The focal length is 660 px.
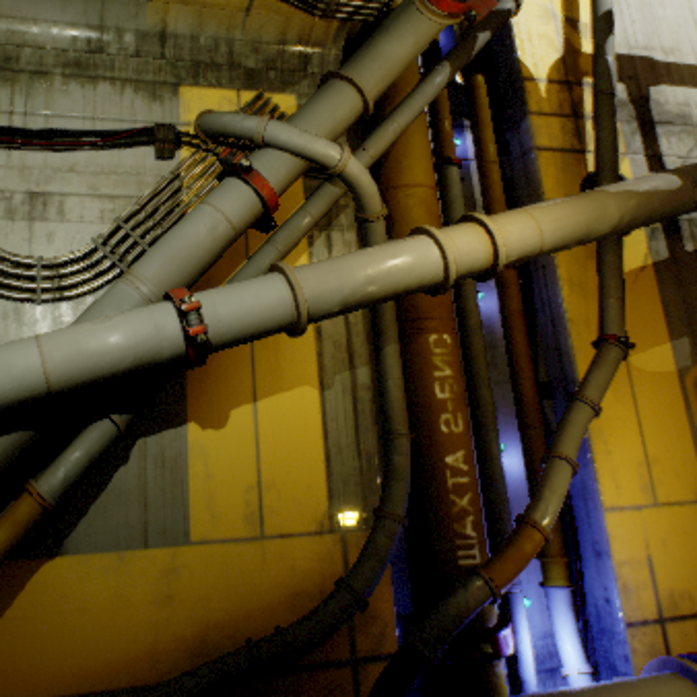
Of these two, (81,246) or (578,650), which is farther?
(578,650)

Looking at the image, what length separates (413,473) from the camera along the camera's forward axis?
269 inches

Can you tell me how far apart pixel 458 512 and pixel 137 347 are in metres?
3.52

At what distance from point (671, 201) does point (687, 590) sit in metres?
3.98

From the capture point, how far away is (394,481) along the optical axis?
6.52 metres

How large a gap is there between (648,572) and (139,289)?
592cm

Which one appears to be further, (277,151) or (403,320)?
(403,320)

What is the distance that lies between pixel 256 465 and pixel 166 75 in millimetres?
4049

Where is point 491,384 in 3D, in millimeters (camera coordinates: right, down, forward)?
(1519, 332, 7935)

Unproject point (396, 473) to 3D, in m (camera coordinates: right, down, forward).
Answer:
(0.38, 1.10, 6.54)

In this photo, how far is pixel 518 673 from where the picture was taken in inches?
280

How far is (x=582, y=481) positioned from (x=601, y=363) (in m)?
1.30

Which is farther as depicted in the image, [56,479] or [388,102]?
[388,102]

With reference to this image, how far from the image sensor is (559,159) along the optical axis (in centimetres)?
826

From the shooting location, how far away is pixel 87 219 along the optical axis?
19.3ft

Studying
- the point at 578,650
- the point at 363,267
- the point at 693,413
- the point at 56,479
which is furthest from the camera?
the point at 693,413

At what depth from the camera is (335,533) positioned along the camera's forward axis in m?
6.48

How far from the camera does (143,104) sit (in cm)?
626

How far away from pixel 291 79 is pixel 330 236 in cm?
185

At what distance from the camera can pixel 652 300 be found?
8431mm

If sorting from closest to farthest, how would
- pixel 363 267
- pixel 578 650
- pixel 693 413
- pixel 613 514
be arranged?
pixel 363 267, pixel 578 650, pixel 613 514, pixel 693 413

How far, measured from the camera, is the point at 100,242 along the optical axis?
5.83 m

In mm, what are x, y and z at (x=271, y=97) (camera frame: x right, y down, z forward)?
(-831, -2704, 6756)
